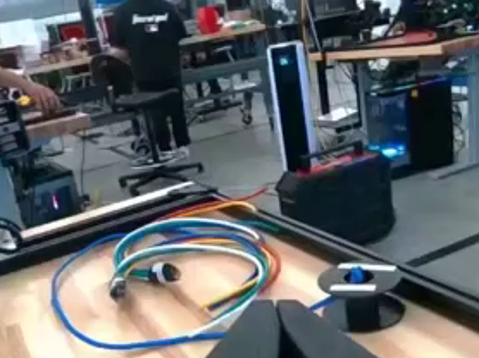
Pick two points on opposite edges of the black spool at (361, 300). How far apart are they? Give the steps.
Actual size ≈ 5.6 cm
Edges: (359, 264), (364, 331)
Size in pixels = √((364 - 359)² + (331 - 264)²) = 67 px
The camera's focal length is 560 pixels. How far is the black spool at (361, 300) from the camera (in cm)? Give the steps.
Distance from the camera = focal length × actual size / size in pixels = 560 × 5.6 / 67 = 46.8 cm
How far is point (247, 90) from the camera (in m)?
5.39
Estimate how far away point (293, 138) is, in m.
2.52
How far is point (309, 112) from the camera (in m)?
2.50
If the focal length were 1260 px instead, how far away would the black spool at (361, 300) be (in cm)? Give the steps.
Distance from the camera = focal length × actual size / size in pixels = 1260 × 5.6 / 67 = 105.3 cm
